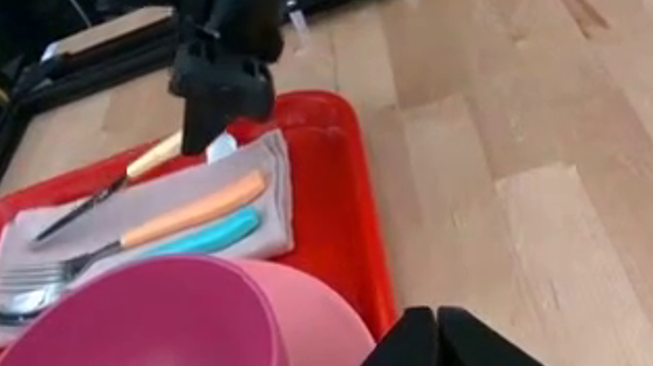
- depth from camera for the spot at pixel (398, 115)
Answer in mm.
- 498 millimeters.
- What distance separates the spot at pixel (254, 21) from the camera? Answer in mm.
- 394 millimeters.
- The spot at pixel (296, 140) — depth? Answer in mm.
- 514 millimeters.
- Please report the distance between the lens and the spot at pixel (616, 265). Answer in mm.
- 334 millimeters.
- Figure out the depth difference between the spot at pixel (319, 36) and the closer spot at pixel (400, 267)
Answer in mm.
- 250 millimeters.
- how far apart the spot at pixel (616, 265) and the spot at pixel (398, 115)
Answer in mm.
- 210 millimeters.
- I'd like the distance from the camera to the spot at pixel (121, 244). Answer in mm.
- 479 millimeters.
